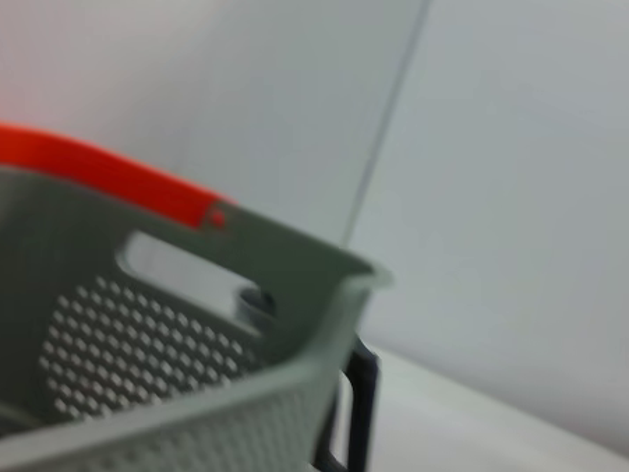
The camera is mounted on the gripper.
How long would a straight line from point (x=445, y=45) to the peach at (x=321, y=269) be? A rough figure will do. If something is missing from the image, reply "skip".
skip
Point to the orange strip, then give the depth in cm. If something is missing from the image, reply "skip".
(x=46, y=157), 50cm
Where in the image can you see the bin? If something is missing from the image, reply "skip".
(x=103, y=450)
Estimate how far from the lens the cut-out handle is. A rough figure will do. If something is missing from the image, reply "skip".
~72cm
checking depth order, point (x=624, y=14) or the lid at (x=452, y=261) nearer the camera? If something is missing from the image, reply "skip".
skip
